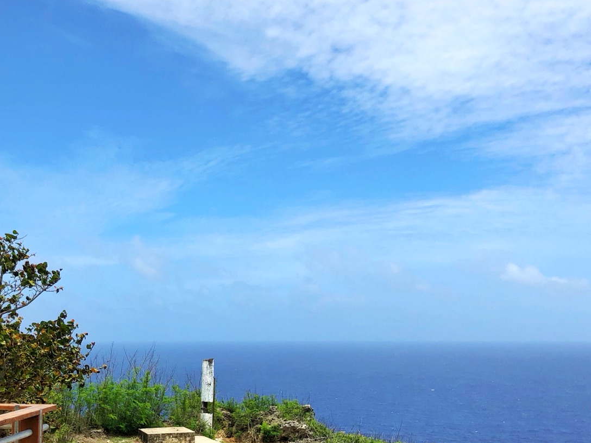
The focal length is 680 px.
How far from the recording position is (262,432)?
14.8m

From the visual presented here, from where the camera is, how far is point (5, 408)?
19.6ft

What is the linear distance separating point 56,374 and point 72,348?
0.41 m

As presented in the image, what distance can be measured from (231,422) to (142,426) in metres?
2.60

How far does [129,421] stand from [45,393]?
5035 millimetres

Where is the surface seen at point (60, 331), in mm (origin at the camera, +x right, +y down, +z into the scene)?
(-3088, 1449, 8540)

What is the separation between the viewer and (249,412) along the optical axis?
1600 cm

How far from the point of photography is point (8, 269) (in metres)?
8.52

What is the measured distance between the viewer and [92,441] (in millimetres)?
12831

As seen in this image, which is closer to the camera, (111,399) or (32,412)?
(32,412)

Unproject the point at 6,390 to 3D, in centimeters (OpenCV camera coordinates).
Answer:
(-356, 209, 790)

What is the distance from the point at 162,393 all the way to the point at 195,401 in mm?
1307

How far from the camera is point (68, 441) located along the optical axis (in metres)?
11.3

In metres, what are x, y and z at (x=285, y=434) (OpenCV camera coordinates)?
(-0.22, 4.74, 14.74)

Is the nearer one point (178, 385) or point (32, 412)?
point (32, 412)

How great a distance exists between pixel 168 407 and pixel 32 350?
738 cm

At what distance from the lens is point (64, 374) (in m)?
8.39

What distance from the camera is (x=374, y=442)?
13.9 m

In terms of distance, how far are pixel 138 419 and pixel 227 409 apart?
314 cm

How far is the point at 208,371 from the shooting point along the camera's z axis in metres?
14.8
